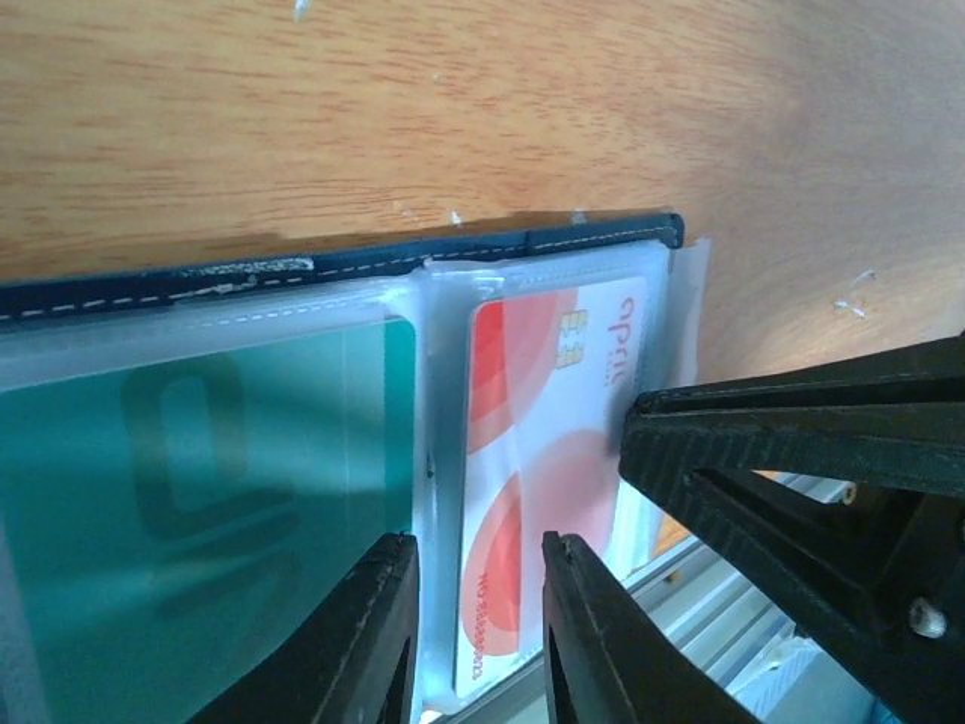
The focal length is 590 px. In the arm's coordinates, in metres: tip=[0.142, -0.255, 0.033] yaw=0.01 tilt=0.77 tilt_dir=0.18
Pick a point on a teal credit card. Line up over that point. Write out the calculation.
Teal credit card: at (189, 501)
Going straight down, the gripper lands at: (403, 510)
Offset right in the image ≈ -0.035 m
Offset up in the image ≈ 0.016 m
Image right, in the arm's axes = (cos(yaw), sin(yaw)) = (cos(0.01), sin(0.01)) = (1.000, 0.010)
Image up, in the arm's axes = (-sin(yaw), cos(yaw)) = (-0.010, 1.000)
Move = offset right * image right + offset up * image up = -0.035 * (1.000, 0.010) + 0.016 * (-0.010, 1.000) = (-0.035, 0.016) m
Goal = tip + move = (0.142, -0.255) + (-0.035, 0.016) = (0.107, -0.239) m
Distance to move = sqrt((-0.035)^2 + 0.016^2) = 0.038 m
Lined up to begin with (within 0.02 m)? 0.038 >= 0.02, so no
